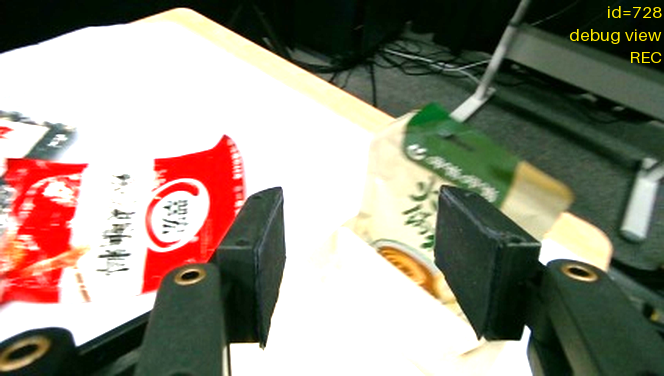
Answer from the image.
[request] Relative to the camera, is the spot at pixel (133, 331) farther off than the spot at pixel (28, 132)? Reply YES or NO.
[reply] NO
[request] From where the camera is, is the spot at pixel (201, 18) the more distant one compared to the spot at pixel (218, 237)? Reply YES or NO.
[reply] YES
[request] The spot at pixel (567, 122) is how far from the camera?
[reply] 1.662 m
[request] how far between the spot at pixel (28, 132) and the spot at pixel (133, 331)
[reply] 0.434 m
